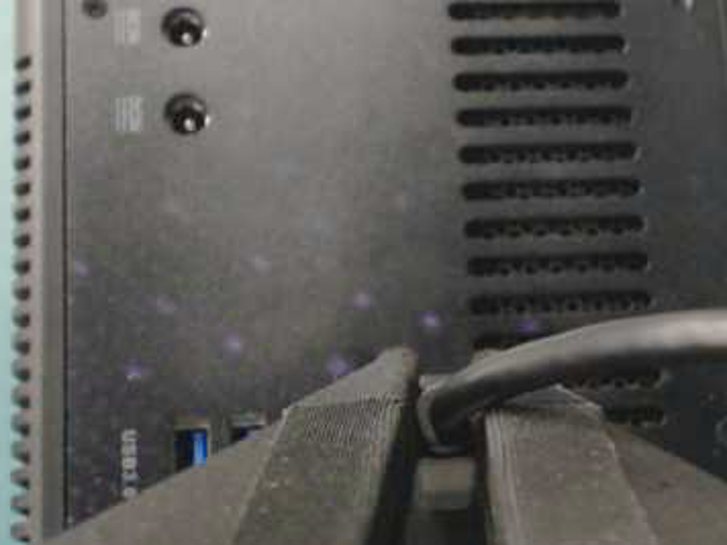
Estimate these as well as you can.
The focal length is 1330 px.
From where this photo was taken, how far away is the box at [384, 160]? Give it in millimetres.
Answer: I'd say 218 millimetres.
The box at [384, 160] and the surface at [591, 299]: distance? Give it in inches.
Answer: Approximately 1.6 inches.
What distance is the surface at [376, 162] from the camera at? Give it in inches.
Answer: Somewhere near 8.6 inches.
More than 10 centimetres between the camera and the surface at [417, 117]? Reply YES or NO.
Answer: YES
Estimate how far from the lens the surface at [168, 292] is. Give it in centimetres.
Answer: That's 21.0 centimetres.
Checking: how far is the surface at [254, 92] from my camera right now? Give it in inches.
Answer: 8.6 inches.
